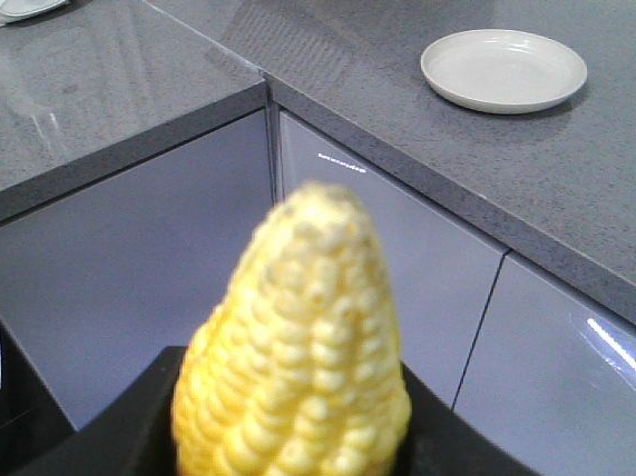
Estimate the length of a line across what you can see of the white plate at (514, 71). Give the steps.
Actual size ≈ 20.0 cm
Opposite edges: (423, 71), (586, 71)
Apparent size = 586 - 423 = 163 px
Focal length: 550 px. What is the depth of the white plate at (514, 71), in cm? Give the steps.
Depth = focal length × actual size / apparent size = 550 × 20.0 / 163 = 67.5 cm
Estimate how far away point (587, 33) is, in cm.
83.6
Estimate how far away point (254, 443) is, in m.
0.079
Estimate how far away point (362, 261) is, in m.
0.080
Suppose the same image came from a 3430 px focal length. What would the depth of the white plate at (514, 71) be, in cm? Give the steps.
Depth = focal length × actual size / apparent size = 3430 × 20.0 / 163 = 420.9 cm
